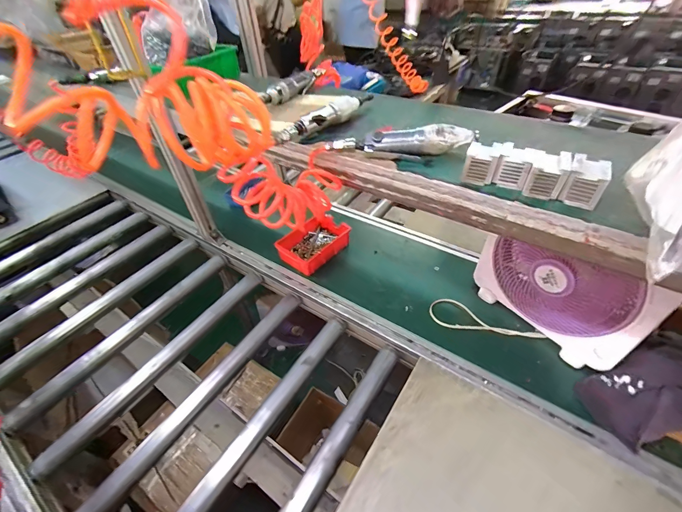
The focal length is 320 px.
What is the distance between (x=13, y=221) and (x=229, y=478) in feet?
3.536

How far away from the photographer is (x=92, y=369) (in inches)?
29.07

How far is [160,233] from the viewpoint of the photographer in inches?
41.33

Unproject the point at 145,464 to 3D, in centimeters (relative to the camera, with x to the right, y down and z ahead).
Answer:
(-36.6, 39.1, 59.3)

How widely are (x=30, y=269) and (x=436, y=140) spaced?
116.9 cm

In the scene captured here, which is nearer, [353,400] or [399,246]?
[353,400]

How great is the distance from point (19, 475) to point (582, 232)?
0.984 metres

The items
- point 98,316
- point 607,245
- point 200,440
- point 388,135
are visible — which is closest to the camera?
point 607,245

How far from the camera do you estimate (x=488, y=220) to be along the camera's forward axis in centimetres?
45.4

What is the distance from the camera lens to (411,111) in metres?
0.732

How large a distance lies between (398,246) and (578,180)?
22.73 inches

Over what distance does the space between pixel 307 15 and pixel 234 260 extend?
70.3 centimetres

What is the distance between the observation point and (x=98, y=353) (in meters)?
0.746

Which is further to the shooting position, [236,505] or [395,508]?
[236,505]

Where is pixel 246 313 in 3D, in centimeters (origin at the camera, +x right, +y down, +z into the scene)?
(-38.3, 23.5, 128.3)

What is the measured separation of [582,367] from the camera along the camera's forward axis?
65.6cm

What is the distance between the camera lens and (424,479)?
20.94 inches

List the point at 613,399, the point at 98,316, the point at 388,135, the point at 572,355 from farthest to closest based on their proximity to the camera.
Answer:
the point at 98,316 → the point at 572,355 → the point at 613,399 → the point at 388,135

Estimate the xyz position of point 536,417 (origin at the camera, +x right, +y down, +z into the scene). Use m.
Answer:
(0.362, 0.300, 0.587)

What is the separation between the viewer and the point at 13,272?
924 mm

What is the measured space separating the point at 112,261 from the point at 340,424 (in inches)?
33.00

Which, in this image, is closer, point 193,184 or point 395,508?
point 395,508

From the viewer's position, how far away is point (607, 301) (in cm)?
56.2
